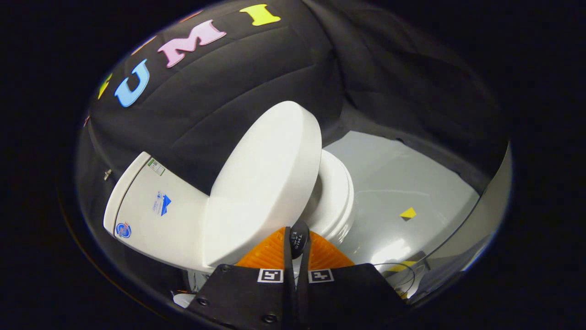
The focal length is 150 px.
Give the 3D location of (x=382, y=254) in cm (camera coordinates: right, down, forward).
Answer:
(29.7, 33.6, 39.1)

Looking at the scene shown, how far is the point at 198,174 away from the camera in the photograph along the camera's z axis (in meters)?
0.775

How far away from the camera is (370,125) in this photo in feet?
2.742

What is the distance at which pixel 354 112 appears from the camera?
0.868m

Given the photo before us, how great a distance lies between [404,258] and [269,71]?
104.2 cm

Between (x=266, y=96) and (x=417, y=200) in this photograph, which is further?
(x=266, y=96)

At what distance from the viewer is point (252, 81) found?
560 millimetres

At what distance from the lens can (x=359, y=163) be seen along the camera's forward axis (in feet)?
2.353

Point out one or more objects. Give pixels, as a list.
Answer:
- tank (155, 206)
- seat (336, 197)

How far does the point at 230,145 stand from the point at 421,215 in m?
0.970

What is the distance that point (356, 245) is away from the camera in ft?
1.503

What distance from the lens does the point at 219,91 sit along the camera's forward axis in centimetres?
53.4

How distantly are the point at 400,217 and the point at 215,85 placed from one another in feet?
3.318

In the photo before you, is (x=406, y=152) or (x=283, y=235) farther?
(x=406, y=152)

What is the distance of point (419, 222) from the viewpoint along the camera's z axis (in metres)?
0.396

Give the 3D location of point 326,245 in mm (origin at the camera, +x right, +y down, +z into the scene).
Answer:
(23, 68, 105)

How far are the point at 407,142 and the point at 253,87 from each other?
0.871 meters
